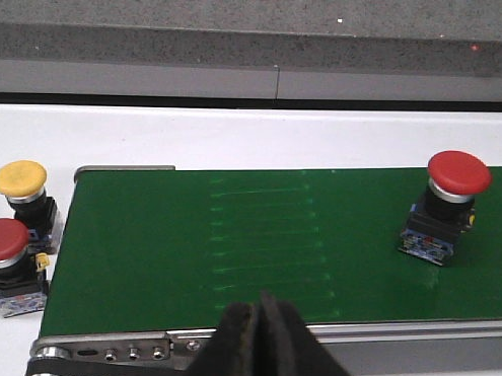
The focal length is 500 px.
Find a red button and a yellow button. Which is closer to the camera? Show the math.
Red button: at (459, 172), depth ≈ 32.0 cm
Yellow button: at (22, 177), depth ≈ 38.2 cm
Compare the depths: 32.0 < 38.2
Answer: red button
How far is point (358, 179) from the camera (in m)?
0.410
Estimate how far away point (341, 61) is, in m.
0.546
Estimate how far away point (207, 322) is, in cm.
31.2
